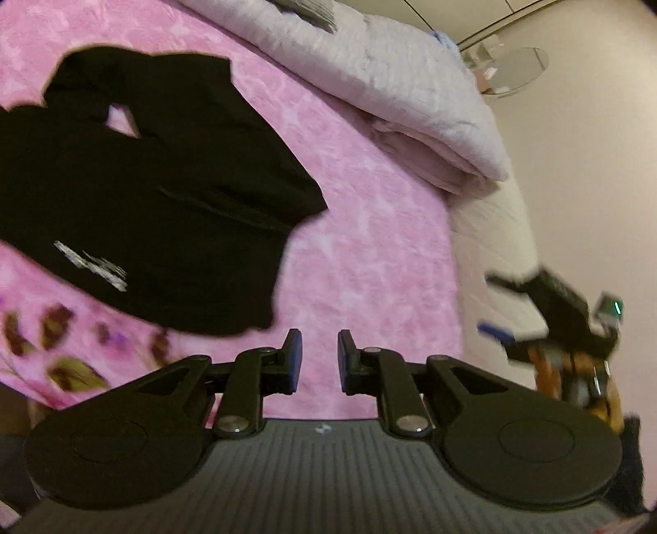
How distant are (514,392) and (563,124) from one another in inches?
58.88

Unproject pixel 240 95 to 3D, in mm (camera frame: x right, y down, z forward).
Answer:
(-172, -348, 553)

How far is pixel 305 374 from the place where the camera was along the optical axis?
478 millimetres

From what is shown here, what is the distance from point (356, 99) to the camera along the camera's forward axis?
27.91 inches

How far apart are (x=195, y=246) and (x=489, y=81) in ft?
5.678

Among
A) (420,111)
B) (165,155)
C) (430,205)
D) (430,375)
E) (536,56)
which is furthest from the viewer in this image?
(536,56)

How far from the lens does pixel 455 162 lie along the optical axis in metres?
0.870

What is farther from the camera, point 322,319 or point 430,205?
point 430,205

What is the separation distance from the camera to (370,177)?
0.781 metres

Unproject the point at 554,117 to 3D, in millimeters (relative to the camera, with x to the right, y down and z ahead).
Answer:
(1060, -669, 989)

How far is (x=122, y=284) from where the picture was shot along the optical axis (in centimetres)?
32.3

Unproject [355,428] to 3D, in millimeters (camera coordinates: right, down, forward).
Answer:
(7, 36, 60)

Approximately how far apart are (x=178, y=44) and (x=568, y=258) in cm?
130.6

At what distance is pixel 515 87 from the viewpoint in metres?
1.209

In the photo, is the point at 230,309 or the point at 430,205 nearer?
the point at 230,309

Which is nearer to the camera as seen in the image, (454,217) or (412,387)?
(412,387)

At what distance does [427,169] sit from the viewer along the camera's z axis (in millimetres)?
932

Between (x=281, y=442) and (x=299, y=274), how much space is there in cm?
48.7

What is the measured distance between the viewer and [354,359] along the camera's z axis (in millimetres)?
104

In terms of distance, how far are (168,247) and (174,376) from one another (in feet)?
1.128

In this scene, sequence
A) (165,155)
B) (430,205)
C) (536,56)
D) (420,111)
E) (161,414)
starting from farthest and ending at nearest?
(536,56) → (430,205) → (420,111) → (165,155) → (161,414)

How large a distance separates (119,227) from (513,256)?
3.257ft

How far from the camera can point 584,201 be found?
2.673 feet
